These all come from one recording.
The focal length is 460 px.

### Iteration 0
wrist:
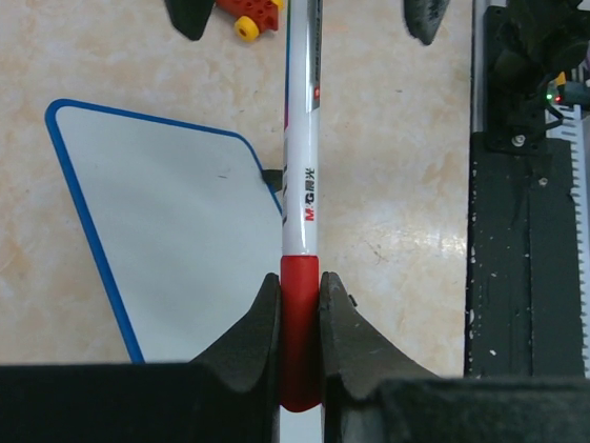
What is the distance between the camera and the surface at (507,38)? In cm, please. about 49.2 centimetres
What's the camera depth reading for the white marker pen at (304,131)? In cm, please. about 13.1 centimetres
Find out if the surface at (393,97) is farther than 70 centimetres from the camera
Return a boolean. false

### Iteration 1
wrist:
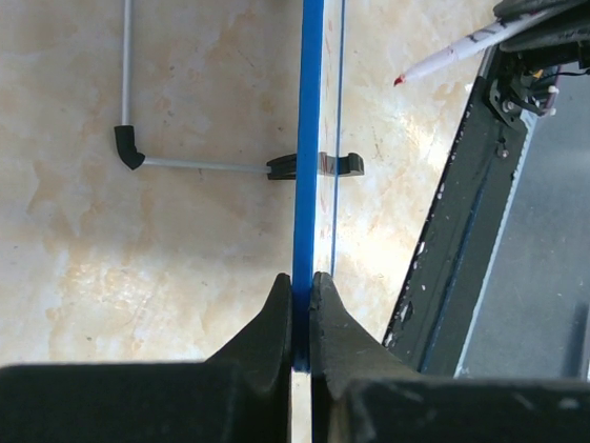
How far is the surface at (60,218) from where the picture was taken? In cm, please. about 25.2 centimetres
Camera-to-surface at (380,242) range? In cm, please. about 41.0 centimetres
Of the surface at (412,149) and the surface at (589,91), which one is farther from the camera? the surface at (589,91)
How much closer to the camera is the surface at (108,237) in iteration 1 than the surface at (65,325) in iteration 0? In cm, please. 16.3 centimetres
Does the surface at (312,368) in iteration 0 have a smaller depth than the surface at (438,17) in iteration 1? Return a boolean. true
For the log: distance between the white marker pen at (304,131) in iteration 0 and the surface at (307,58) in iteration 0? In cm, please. about 2.2 centimetres
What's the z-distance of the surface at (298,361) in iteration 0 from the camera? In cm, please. about 11.9 centimetres
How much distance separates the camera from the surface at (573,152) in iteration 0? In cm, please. about 51.0 centimetres
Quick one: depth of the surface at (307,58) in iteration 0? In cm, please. about 13.3 centimetres
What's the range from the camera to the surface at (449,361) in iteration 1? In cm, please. about 47.4 centimetres
